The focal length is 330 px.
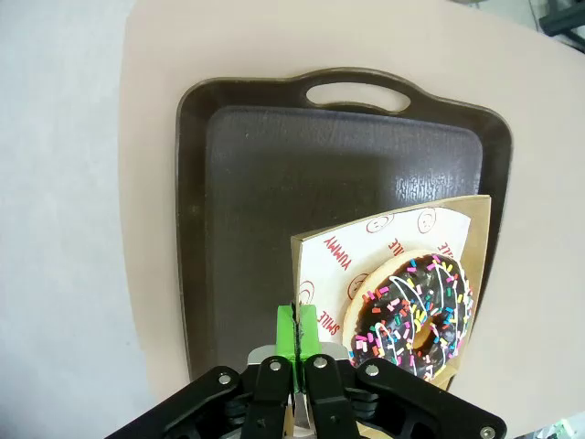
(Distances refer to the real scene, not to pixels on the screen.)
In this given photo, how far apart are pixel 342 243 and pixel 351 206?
0.134m

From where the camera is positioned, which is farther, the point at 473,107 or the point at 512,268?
the point at 512,268

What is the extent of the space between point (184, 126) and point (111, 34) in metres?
1.214

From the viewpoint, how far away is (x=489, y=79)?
248 mm

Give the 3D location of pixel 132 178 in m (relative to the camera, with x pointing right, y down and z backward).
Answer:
(-0.146, -0.041, -0.277)

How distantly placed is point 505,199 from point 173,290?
0.340m

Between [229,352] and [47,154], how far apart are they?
1.401 m

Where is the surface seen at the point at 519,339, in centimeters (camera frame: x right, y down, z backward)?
(28.2, 14.3, -32.5)

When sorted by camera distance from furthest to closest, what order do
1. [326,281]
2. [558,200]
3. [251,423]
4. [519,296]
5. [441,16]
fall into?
1. [519,296]
2. [558,200]
3. [441,16]
4. [326,281]
5. [251,423]

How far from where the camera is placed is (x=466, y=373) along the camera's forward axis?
338mm

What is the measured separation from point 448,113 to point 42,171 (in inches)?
62.45

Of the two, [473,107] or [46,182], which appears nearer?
[473,107]

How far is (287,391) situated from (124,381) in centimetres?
185.6

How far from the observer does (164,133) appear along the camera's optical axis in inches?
10.52

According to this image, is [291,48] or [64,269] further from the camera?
[64,269]

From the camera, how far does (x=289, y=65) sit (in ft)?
0.833

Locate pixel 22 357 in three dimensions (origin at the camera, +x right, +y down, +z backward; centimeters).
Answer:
(-177.5, 87.5, -152.1)

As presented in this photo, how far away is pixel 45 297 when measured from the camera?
4.531 feet

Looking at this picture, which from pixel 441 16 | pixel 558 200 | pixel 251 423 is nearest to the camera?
pixel 251 423

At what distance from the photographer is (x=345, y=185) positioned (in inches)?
10.91

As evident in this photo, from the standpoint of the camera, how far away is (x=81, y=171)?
3.895 ft

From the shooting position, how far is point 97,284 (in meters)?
1.334

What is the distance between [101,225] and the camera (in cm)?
125.2
